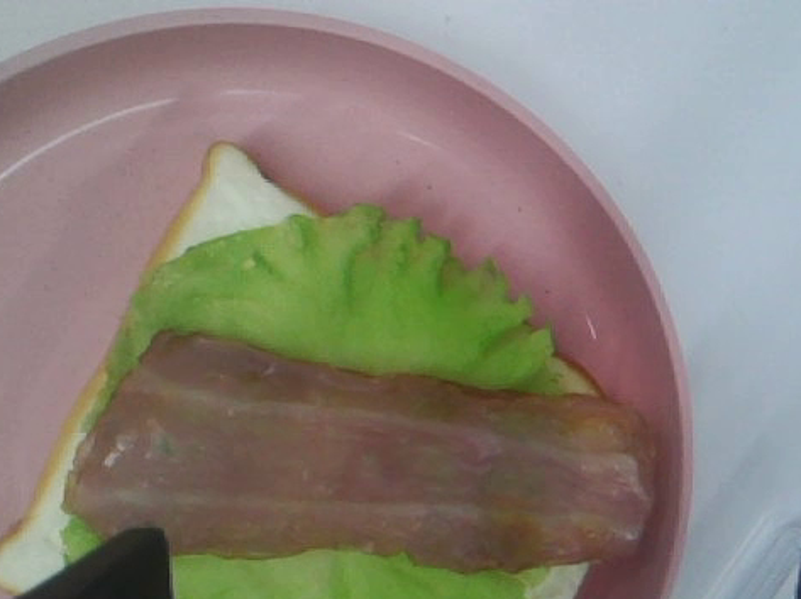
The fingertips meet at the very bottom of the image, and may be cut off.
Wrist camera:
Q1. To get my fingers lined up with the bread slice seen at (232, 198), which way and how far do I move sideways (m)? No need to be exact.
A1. 0.06 metres left

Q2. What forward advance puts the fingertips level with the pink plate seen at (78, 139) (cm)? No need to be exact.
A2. 10 centimetres

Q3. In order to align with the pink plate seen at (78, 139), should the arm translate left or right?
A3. left

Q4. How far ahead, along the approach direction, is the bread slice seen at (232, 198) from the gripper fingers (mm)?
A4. 91 millimetres

